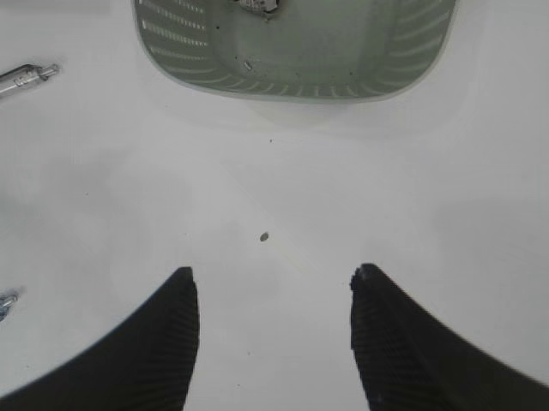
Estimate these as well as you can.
Say how far the green basket located at [292, 51] is from pixel [334, 354]. Roughly is fine.
22 centimetres
For this image, is the camera closer to the green basket located at [292, 51] or not, when compared with pixel [441, 14]? Answer yes or no.
no
I'd like the distance from the camera to pixel [350, 53]. Roughly is fine.
28 centimetres
How far back from the lens is pixel [334, 354]? Roughly is fine.
32 centimetres
Can you tell me whether pixel [343, 32] or pixel [61, 231] is closer to the camera?
pixel [343, 32]
Is the camera more than 20 centimetres away from pixel [336, 191]? Answer yes or no.
yes
What's the camera's distance to pixel [25, 43]? Roughly is fine.
31 centimetres
